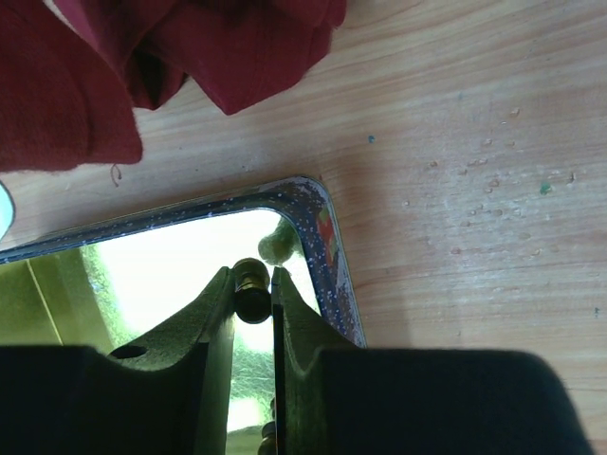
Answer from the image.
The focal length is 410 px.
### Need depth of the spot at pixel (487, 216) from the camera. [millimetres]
approximately 166 millimetres

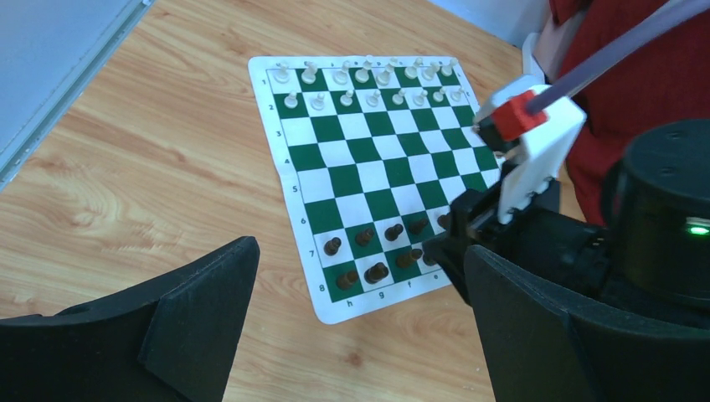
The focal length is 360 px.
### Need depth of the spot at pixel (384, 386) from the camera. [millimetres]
approximately 355 millimetres

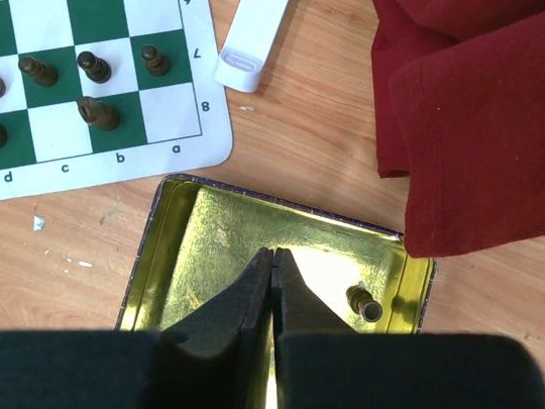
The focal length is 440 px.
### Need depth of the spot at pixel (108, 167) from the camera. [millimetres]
approximately 296 millimetres

